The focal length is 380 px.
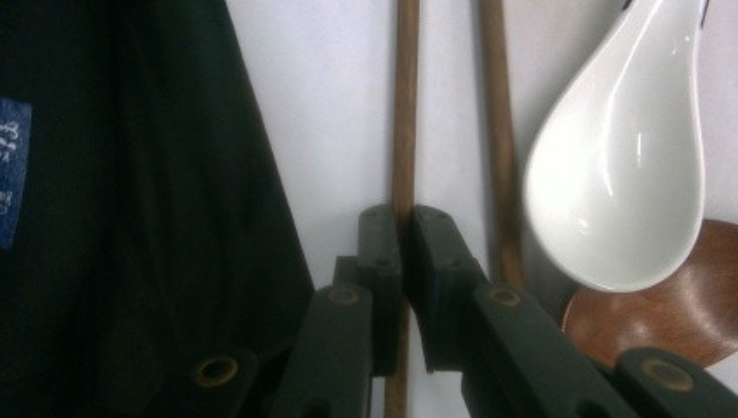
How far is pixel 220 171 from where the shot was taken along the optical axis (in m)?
0.139

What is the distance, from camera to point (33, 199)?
13.0 cm

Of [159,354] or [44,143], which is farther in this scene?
[159,354]

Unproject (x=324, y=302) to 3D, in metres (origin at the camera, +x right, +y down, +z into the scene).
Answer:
(-0.008, 0.016, 0.067)

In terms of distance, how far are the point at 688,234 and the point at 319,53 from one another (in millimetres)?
102

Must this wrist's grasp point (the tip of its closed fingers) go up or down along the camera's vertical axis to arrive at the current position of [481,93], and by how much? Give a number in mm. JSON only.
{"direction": "up", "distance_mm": 41}

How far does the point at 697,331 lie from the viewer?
96 mm

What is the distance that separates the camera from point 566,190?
0.307 feet

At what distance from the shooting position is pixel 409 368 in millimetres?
101

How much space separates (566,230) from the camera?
0.091 meters

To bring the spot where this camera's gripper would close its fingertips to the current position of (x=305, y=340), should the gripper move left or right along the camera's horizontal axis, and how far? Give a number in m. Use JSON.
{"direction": "left", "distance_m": 0.019}

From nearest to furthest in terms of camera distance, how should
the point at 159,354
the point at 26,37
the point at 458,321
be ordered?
the point at 458,321, the point at 26,37, the point at 159,354

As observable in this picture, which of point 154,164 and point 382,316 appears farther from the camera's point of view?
point 154,164

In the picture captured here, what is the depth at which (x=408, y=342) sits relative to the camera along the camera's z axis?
0.098 meters

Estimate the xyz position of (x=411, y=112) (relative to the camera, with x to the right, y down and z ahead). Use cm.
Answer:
(1.2, -2.7, 10.4)

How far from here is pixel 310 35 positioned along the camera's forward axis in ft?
0.332

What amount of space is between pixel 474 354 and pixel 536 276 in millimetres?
54

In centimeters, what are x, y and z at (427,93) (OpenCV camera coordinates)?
(1.6, -3.2, 10.4)

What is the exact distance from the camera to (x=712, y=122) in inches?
4.22

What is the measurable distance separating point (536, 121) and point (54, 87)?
154 mm

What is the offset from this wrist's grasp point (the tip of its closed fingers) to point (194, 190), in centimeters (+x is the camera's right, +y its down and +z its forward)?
(-7.5, -1.6, 3.0)

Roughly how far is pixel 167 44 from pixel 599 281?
0.152 m

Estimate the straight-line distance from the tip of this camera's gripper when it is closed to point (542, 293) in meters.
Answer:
0.046

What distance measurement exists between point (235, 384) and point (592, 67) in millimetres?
105

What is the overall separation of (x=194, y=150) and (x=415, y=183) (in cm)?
8.6

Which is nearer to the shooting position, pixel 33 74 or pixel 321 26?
pixel 321 26

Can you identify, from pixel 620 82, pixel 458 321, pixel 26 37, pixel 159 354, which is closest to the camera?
pixel 458 321
